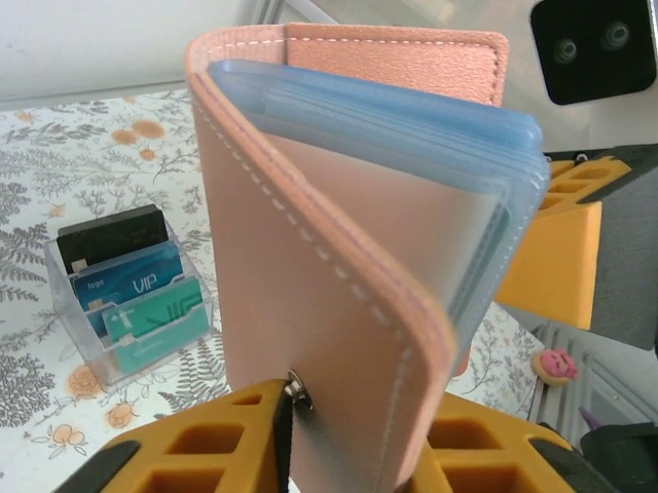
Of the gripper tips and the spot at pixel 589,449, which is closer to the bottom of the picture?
the spot at pixel 589,449
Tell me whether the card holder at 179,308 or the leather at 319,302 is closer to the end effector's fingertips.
the leather
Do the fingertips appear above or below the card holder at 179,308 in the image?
below
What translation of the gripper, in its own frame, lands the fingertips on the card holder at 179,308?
13.6 cm left, then 13.5 cm down, then 23.4 cm forward
